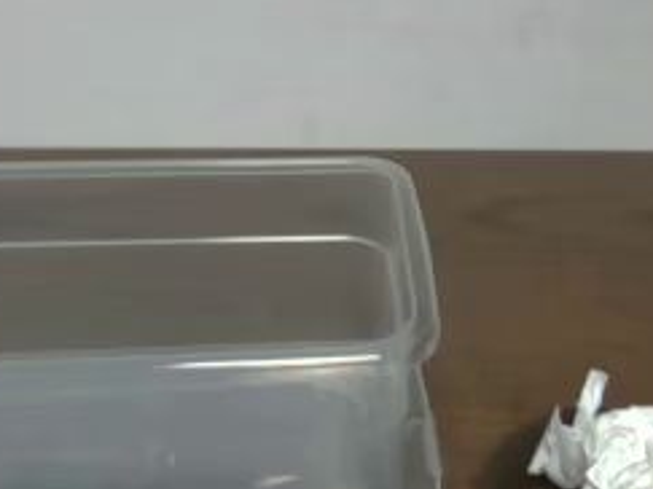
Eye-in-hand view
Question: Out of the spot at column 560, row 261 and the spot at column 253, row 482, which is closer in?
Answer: The spot at column 253, row 482.

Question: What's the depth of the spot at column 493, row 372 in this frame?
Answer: 15.4 in.

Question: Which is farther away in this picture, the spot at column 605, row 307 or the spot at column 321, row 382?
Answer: The spot at column 605, row 307.

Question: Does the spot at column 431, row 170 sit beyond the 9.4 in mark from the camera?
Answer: Yes.

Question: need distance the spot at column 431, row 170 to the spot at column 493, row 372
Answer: 8.9 in.

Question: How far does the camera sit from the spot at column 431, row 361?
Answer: 15.9 in.

